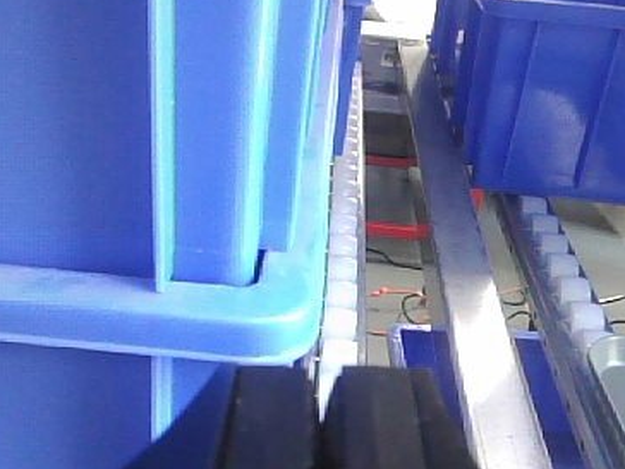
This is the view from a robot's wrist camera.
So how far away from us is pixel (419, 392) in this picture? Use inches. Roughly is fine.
4 in.
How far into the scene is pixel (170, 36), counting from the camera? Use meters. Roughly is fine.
0.22 m.
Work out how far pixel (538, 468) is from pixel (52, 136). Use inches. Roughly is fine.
13 in.
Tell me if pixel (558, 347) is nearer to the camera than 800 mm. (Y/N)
Y.
